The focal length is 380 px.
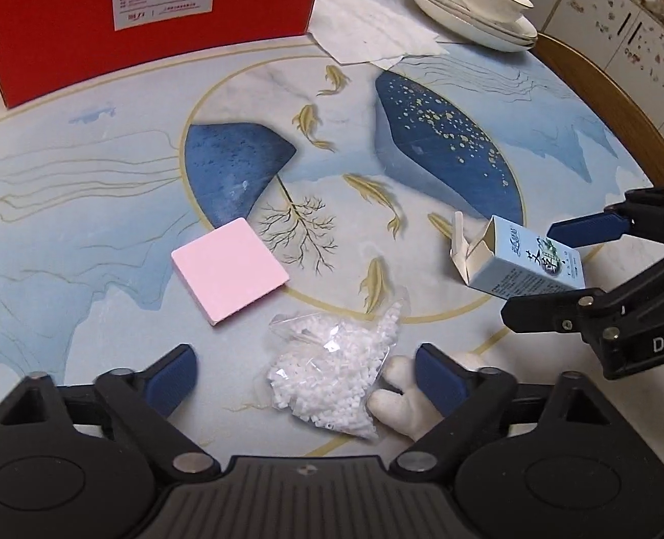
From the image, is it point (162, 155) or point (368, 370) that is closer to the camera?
point (368, 370)

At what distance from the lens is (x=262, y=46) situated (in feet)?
0.972

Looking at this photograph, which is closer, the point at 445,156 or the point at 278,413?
the point at 278,413

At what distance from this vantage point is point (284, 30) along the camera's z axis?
305 mm

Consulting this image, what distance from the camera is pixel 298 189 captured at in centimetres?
22.0

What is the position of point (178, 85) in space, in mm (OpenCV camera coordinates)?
(-113, -138, 247)

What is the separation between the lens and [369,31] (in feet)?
1.139

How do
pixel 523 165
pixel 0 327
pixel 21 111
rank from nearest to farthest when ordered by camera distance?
pixel 0 327 < pixel 21 111 < pixel 523 165

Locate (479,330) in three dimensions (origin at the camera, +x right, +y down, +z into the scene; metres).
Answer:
(0.082, 0.034, 0.200)

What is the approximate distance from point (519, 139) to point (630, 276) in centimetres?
16.5

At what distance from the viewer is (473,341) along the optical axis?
0.643 feet

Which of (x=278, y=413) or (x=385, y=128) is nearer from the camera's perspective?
(x=278, y=413)

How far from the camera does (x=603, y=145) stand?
0.385 m

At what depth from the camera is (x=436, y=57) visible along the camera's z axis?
1.190ft

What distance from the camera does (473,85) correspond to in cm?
35.0

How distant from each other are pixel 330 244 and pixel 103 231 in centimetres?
12.3

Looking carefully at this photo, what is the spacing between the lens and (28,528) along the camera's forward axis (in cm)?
3.3

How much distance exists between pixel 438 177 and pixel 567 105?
331 mm

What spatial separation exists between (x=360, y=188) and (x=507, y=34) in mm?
342

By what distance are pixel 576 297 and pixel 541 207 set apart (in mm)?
156

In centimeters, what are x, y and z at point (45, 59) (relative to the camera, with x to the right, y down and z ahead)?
(-20.9, -15.5, 19.0)

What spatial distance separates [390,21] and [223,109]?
0.270 metres

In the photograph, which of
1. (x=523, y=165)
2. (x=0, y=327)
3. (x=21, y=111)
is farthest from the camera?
(x=523, y=165)
